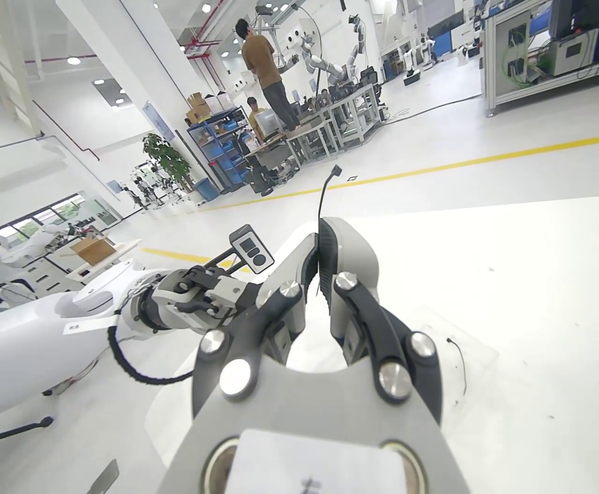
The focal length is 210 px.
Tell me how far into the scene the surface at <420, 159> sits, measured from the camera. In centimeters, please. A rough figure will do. 231 cm
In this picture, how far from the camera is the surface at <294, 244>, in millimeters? 653 mm
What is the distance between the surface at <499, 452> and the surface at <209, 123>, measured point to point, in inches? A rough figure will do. 221 in
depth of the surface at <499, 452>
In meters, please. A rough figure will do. 0.19 m
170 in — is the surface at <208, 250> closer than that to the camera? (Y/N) Y
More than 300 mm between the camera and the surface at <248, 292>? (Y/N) N
